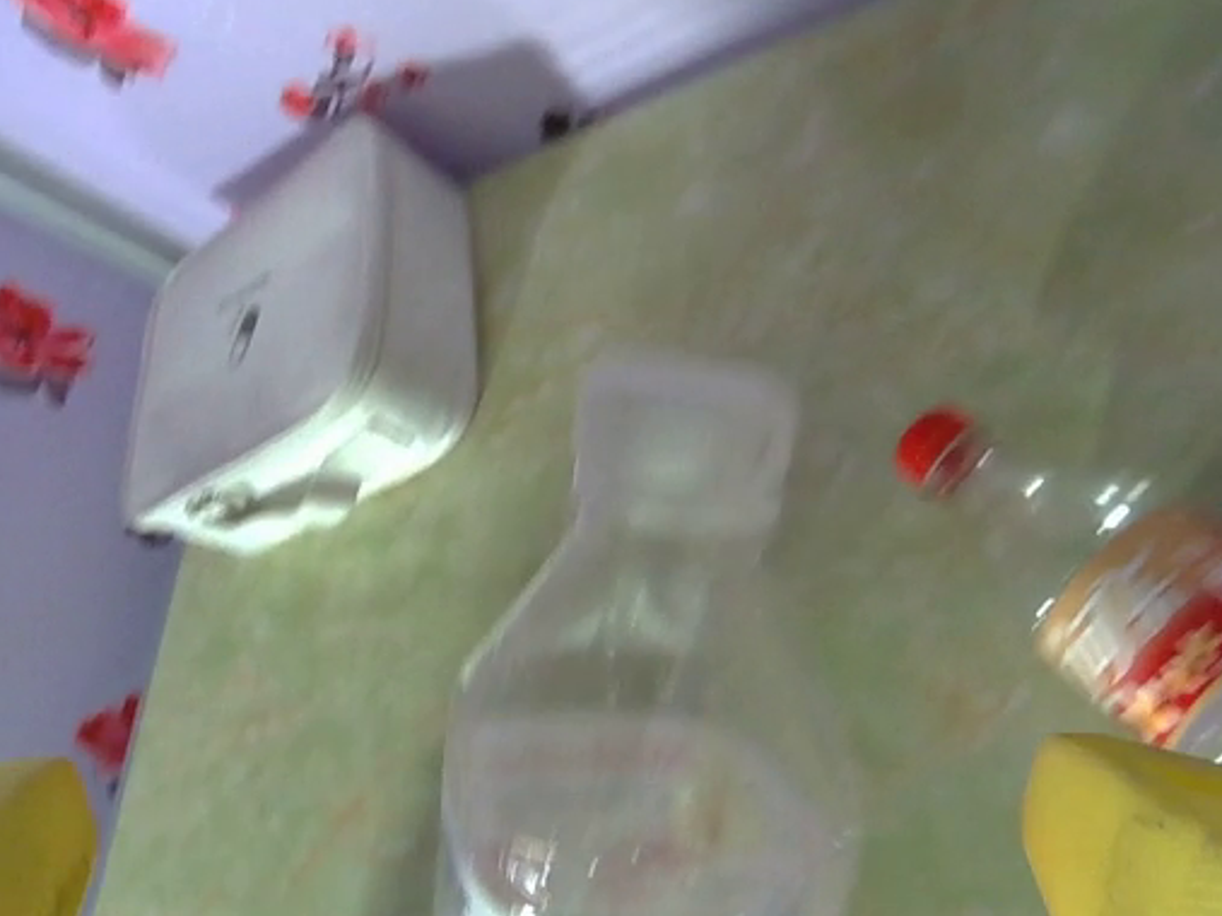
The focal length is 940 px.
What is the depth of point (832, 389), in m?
0.419
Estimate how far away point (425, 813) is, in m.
0.482
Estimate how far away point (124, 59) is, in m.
0.632
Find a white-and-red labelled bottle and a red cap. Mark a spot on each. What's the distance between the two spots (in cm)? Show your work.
White-and-red labelled bottle: at (1148, 603), depth ≈ 25.9 cm
Red cap: at (933, 449), depth ≈ 33.5 cm
Offset in the image plane ≈ 5.0 cm
Depth offset = 33.5 − 25.9 = 7.6 cm
Total distance = √(offset in the image plane² + depth offset²) = √(5.0² + 7.6²) = 9.1 cm
